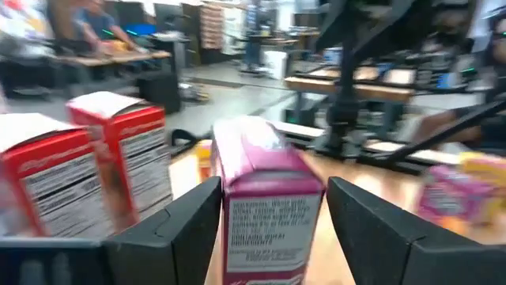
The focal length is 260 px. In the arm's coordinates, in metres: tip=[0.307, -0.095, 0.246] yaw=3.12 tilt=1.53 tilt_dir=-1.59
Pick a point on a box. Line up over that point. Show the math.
Box: pixel (265, 207)
Going straight down, the gripper lands at: (278, 189)
Offset right in the image ≈ -0.006 m
Offset up in the image ≈ -0.016 m
Image right, in the arm's axes = (cos(yaw), sin(yaw)) = (cos(3.12), sin(3.12)) = (-1.000, 0.022)
Image up, in the arm's axes = (-sin(yaw), cos(yaw)) = (-0.022, -1.000)
Move = offset right · image right + offset up · image up = -0.006 · (-1.000, 0.022) + (-0.016) · (-0.022, -1.000) = (0.006, 0.016) m
Target = tip + move = (0.307, -0.095) + (0.006, 0.016) = (0.313, -0.079) m
Distance to move = √(0.006² + 0.016²) = 0.017 m
Lined up to begin with (within 0.02 m)? 0.017 < 0.02, so yes
